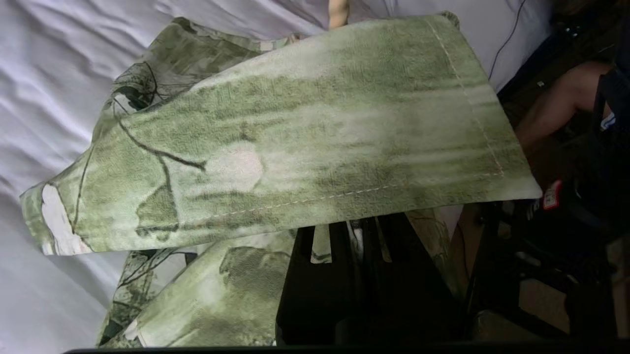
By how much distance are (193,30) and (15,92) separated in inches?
7.55

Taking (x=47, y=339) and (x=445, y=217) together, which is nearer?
(x=47, y=339)

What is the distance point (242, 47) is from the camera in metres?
0.397

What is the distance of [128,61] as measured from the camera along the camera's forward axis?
330mm

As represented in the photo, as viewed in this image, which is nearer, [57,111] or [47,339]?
[47,339]

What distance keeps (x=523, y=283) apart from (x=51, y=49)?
0.565m

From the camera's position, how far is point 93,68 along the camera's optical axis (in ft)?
1.018

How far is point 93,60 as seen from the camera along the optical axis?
12.38 inches

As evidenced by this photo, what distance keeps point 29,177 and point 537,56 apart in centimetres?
119.4

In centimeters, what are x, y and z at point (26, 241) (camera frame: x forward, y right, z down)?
(22.2, -20.0, 4.1)

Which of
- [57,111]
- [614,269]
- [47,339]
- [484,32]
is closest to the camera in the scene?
[47,339]

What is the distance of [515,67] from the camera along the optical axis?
3.177ft

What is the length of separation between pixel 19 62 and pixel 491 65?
3.622ft

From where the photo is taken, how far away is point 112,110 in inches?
11.31

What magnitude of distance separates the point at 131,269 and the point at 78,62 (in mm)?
220

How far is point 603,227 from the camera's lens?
1.102 ft

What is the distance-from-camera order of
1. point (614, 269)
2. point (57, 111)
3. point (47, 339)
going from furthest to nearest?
point (614, 269) > point (57, 111) > point (47, 339)

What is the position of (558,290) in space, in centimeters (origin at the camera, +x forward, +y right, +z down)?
(38.1, 29.8, 13.1)

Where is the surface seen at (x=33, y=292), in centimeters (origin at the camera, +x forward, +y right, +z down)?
(20.7, -18.2, 7.1)

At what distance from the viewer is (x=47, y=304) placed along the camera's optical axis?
20.7 centimetres

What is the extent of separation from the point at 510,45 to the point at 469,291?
87.6 cm

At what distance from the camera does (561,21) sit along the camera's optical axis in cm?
91.9
